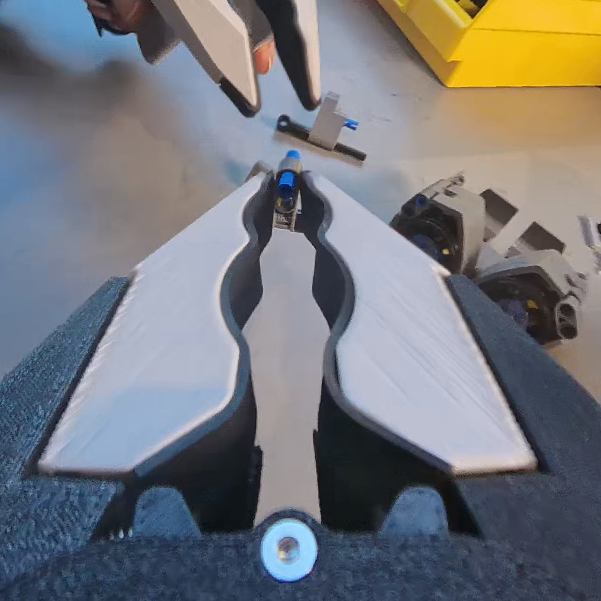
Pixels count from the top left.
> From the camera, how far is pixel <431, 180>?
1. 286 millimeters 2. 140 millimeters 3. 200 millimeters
1. 286 millimeters
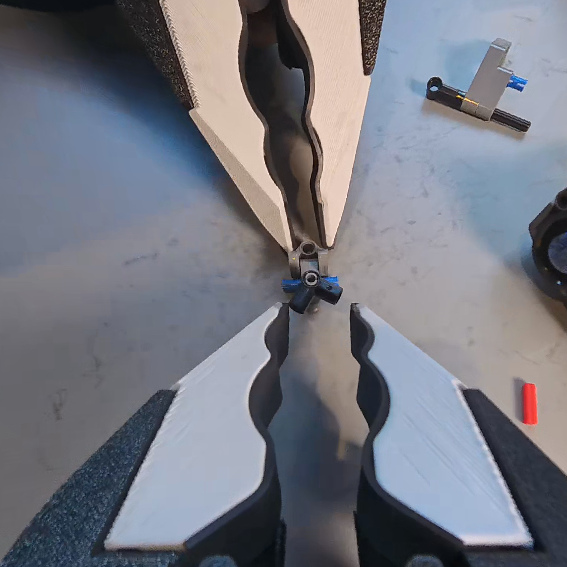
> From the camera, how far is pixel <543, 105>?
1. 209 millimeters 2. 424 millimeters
1. 209 millimeters
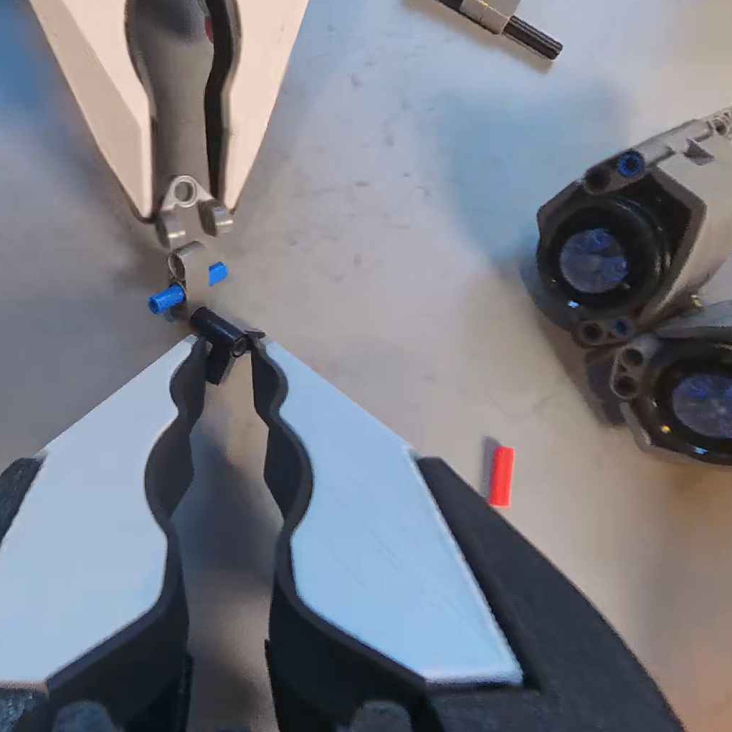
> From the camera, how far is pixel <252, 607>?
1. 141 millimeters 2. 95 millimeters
1. 141 millimeters
